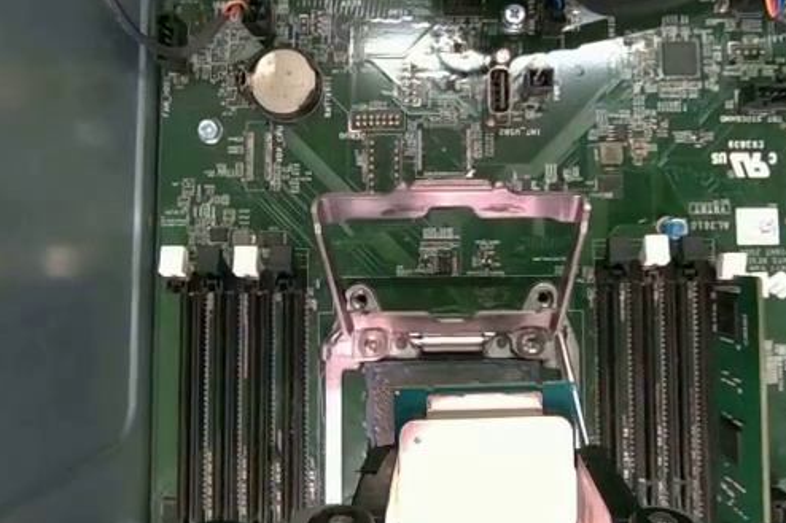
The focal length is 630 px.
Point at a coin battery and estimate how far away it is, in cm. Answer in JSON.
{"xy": [282, 81], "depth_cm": 19.1}
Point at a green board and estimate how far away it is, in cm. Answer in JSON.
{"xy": [424, 104], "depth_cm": 19.7}
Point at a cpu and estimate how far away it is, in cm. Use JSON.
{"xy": [482, 493], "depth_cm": 14.6}
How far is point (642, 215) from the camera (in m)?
0.195
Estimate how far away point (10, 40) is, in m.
0.134
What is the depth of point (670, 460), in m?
0.187
